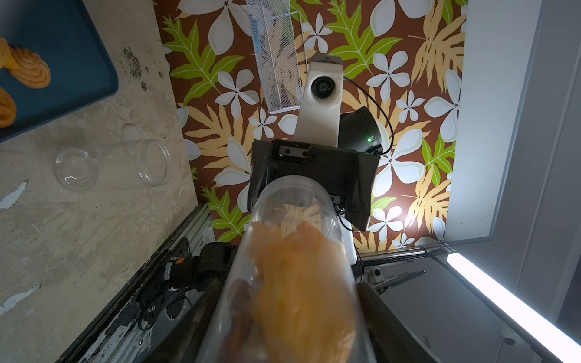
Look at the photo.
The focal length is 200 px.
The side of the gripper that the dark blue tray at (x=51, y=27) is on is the left.
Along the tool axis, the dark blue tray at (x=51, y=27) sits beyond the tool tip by 11 in.
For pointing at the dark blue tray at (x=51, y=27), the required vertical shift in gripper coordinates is up.
